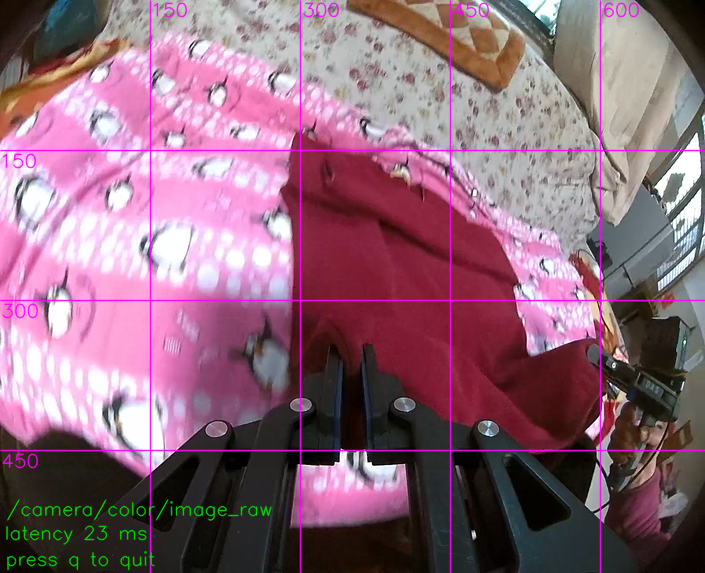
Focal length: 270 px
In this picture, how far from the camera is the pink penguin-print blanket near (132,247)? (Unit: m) Around 0.177 m
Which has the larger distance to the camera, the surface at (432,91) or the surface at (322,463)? The surface at (432,91)
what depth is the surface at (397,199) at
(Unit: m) Around 0.347 m
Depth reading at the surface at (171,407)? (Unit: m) Around 0.142 m
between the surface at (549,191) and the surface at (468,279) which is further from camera The surface at (549,191)
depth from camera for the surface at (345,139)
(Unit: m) Around 0.434 m
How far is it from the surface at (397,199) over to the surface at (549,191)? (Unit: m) Around 0.637 m
